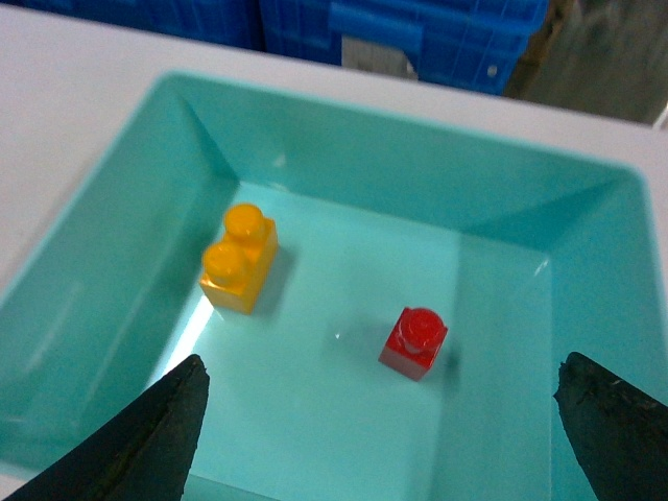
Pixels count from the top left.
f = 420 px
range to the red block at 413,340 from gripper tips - 15 cm
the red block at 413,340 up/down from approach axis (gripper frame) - 9 cm down
